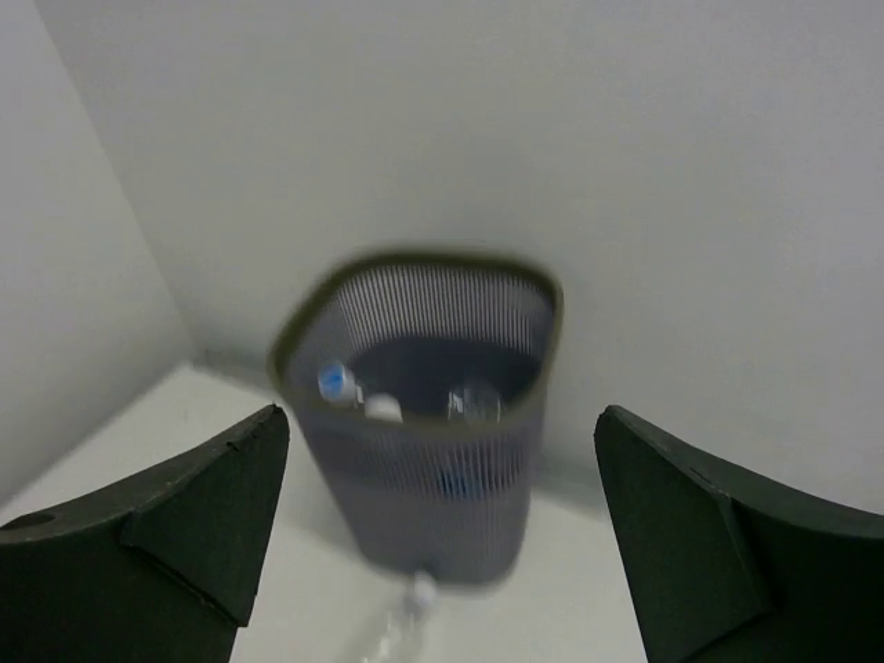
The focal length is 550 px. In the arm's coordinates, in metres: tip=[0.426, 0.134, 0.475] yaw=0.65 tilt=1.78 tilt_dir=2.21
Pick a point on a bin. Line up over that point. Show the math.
Bin: at (431, 491)
Where the gripper would land: below the picture
Error right in the picture ≈ -0.032 m
Error up in the picture ≈ 0.188 m
Picture right, in the arm's axes = (cos(yaw), sin(yaw)) = (cos(0.65), sin(0.65)) = (0.796, 0.605)
Picture up, in the arm's axes = (-sin(yaw), cos(yaw)) = (-0.605, 0.796)
Move = error right × picture right + error up × picture up = -0.032 × (0.796, 0.605) + 0.188 × (-0.605, 0.796) = (-0.139, 0.130) m
New position = tip + move = (0.426, 0.134) + (-0.139, 0.130) = (0.287, 0.264) m
Distance to move = √((-0.139)² + 0.130²) = 0.190 m
Lined up to begin with (within 0.02 m)? 0.190 ≥ 0.02, so no
